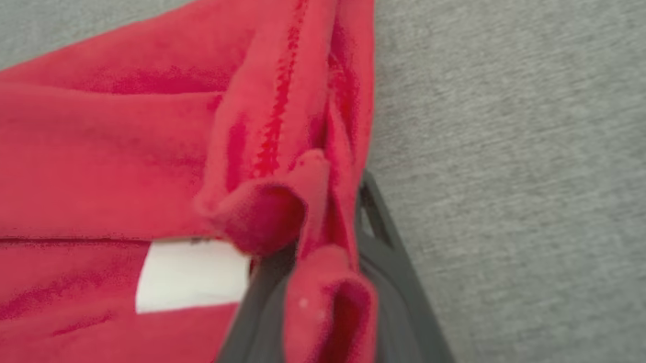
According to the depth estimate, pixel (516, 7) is 12.3cm from the camera.
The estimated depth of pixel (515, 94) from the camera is 11.2cm.
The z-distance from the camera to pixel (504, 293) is 9.6cm.
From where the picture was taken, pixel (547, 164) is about 10.4cm away.
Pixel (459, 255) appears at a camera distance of 10.0cm.
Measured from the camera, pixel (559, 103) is 10.9cm away.
